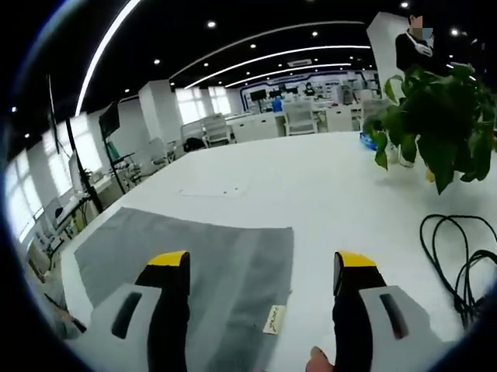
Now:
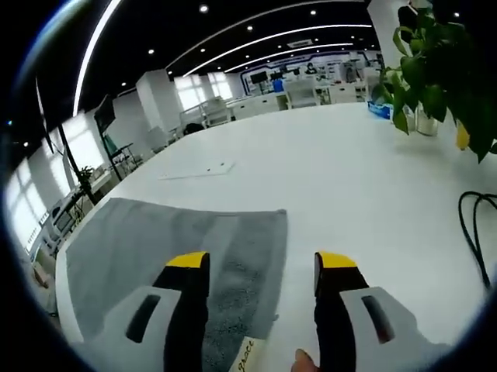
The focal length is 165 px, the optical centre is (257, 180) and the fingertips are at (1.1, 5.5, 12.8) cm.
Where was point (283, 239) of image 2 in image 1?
[290, 247]
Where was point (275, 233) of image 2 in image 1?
[284, 244]
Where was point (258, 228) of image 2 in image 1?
[272, 240]
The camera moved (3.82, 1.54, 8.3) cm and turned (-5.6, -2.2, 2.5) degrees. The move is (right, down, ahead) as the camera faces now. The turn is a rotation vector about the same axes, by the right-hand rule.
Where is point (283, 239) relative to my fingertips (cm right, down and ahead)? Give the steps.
In image 1: (290, 247)
Lens distortion: too large to triangulate
Estimated depth ≈ 16.4 cm
Right of the camera ≈ 2.7 cm
Down from the camera ≈ 6.1 cm
Offset = (right, down, depth) - fingertips = (2.7, 6.1, 16.4) - (1.1, 5.5, 12.8) = (1.6, 0.6, 3.6) cm
Between the fingers? no
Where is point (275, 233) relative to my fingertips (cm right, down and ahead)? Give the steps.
In image 1: (284, 244)
Lens distortion: too large to triangulate
Estimated depth ≈ 17.3 cm
Right of the camera ≈ 2.0 cm
Down from the camera ≈ 5.8 cm
Offset = (right, down, depth) - fingertips = (2.0, 5.8, 17.3) - (1.1, 5.5, 12.8) = (0.9, 0.3, 4.5) cm
Between the fingers? no
